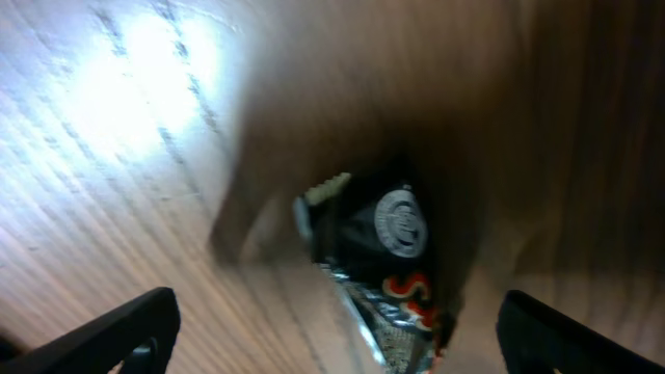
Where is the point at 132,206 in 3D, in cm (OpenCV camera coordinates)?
(-6.0, 0.6, 10.0)

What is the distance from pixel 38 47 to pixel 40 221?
0.057 m

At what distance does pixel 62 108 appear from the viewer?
84 millimetres

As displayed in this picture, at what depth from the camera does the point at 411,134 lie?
8.4 cm

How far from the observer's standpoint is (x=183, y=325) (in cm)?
13.1

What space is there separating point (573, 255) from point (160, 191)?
125 millimetres

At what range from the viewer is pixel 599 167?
86mm

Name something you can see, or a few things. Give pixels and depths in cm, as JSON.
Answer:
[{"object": "dark packet", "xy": [387, 241], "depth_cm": 7.4}]

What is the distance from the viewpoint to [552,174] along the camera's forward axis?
88 mm

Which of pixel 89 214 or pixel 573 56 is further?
pixel 89 214

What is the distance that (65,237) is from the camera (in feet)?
0.354

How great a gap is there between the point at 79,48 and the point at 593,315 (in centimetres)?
17.3

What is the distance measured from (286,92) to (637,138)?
8.6cm

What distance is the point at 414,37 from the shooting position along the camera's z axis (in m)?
0.072

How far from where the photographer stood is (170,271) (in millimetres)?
114

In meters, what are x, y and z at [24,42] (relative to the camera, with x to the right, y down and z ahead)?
(-0.070, -0.033, 0.076)

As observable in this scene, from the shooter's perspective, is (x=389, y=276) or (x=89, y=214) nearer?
(x=389, y=276)
